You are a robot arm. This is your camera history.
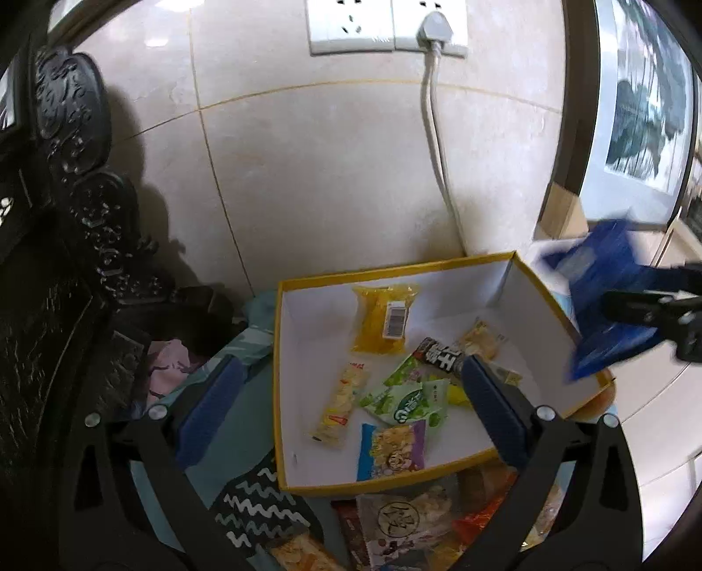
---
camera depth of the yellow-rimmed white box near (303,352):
36.1 cm
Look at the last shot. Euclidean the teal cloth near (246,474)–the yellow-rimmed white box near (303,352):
18.6 cm
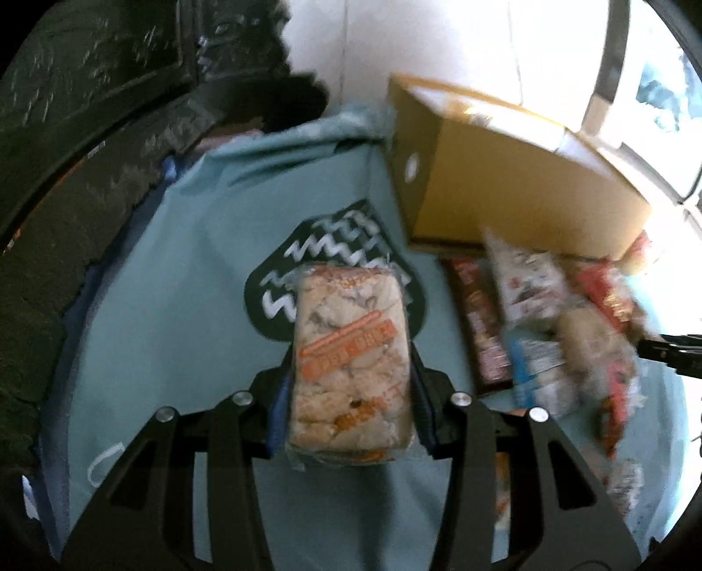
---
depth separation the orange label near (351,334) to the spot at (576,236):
9.9 cm
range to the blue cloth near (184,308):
17.7 cm
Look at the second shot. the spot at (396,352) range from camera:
9.7 cm
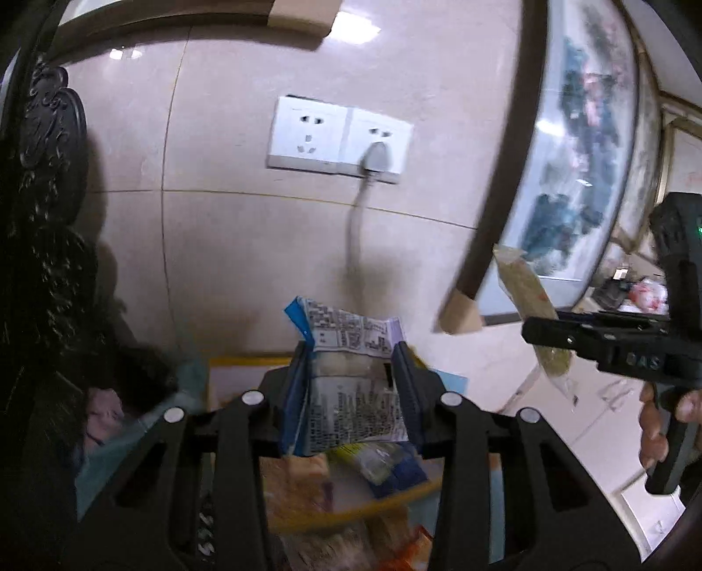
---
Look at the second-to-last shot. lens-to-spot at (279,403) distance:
7.8 cm
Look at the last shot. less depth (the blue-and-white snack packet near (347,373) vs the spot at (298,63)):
the blue-and-white snack packet near (347,373)
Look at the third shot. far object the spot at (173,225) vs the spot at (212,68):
the spot at (173,225)
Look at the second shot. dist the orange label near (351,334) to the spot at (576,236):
26.0 cm
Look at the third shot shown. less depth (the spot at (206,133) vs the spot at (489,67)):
the spot at (206,133)
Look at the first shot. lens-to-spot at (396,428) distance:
26.7 cm
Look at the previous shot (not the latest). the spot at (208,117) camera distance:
27.6 cm
